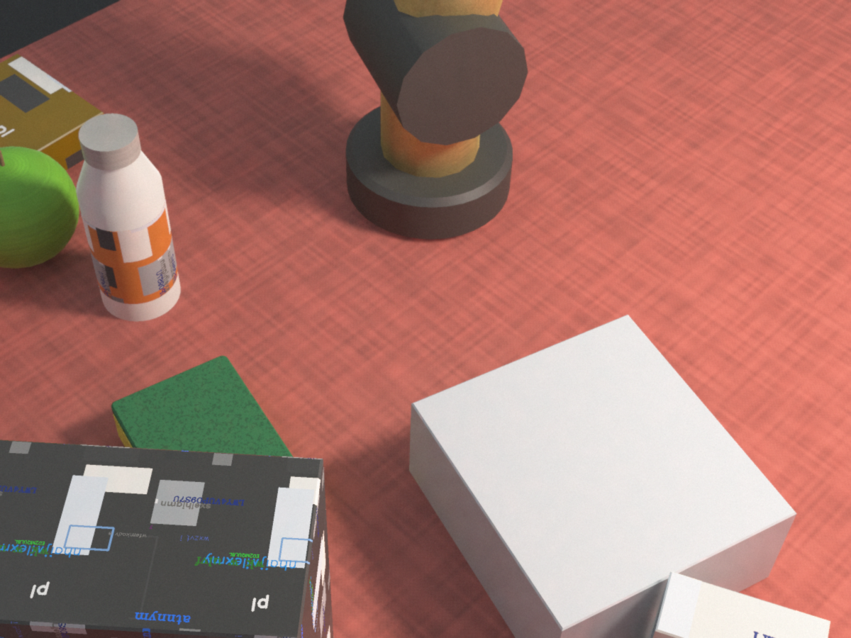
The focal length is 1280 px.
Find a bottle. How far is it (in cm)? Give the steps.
Location: (126, 221)
Opposite edges: (83, 224), (166, 209)
Apparent span = √((166 − 83)² + (224 − 209)²) = 84 px
Actual span ≈ 4.5 cm
Depth = focal length × actual span / apparent span = 1280 × 4.5 / 84 = 68.6 cm
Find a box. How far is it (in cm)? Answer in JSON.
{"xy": [41, 113], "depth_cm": 81.5}
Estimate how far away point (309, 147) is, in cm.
84.2
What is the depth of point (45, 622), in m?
0.371
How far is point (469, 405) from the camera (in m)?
0.629
